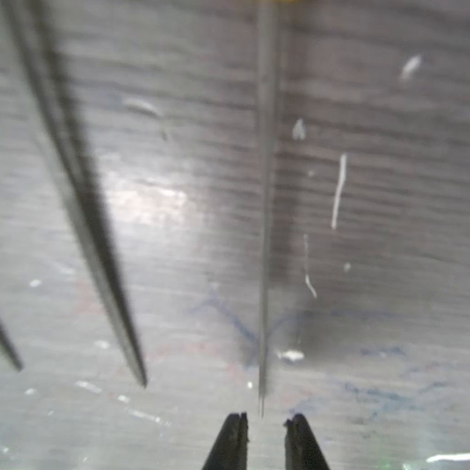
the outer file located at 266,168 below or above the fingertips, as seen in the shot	Above.
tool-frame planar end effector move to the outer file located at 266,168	Left: 0 cm / up: 7 cm.
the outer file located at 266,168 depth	6 cm.
